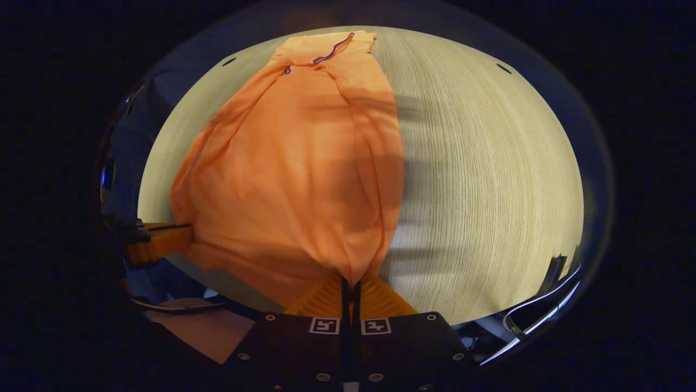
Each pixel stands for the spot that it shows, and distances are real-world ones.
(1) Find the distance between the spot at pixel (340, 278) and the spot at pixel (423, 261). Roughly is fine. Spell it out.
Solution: seven centimetres
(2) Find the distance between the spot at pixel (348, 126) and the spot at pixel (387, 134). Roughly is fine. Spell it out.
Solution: four centimetres
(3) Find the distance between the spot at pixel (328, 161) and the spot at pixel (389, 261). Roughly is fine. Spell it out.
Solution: eleven centimetres
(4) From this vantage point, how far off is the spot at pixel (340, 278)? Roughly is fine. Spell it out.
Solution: thirteen centimetres
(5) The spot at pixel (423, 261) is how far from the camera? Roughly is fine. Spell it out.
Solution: thirteen centimetres
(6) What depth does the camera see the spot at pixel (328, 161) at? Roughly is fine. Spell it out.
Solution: fifteen centimetres
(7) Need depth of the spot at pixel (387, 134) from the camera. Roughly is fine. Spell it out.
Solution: fourteen centimetres
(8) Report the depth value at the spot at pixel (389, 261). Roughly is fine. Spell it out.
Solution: fourteen centimetres
